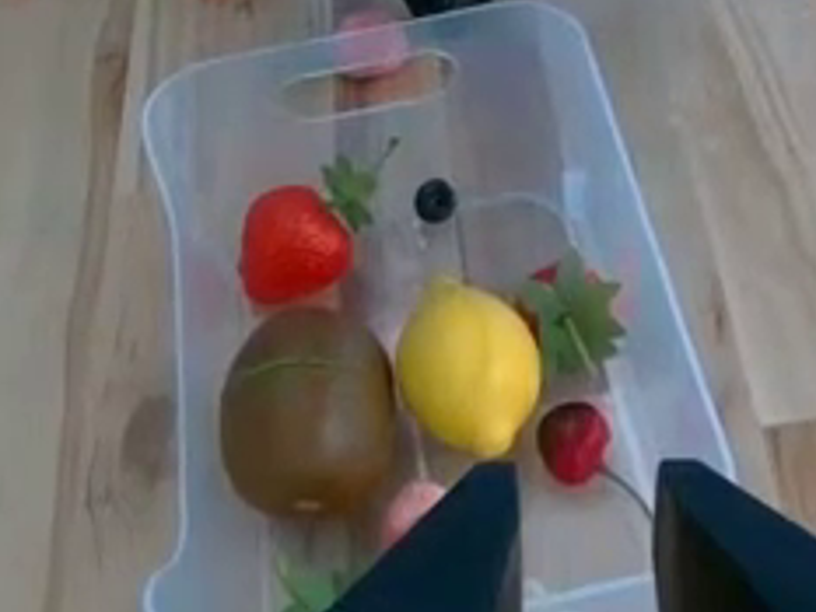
Input: In the frame, is the yellow lemon to the right or to the left of the brown kiwi?
Output: Right.
Input: Can you tell me if the yellow lemon is too wide for a gripper that opens to 2.3 cm? Write 1 for yes and 0 for no.
Output: 1
Input: Consider the yellow lemon. Is the red strawberry near 288,239 to its right or its left in the image?
Output: Left.
Input: Considering only the vertical axis of the image, is the yellow lemon down or up from the red strawberry near 288,239?
Output: Down.
